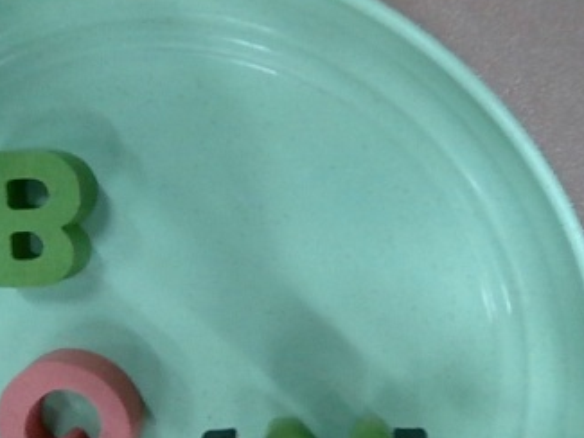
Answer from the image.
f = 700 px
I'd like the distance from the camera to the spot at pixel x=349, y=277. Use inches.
6.4 inches.
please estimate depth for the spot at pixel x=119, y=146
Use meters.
0.163 meters.
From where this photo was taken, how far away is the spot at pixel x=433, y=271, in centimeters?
15.9 centimeters.
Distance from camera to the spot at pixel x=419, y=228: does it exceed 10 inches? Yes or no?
No.
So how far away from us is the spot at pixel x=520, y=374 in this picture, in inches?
6.2 inches.
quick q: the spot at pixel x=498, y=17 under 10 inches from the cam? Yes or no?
Yes.
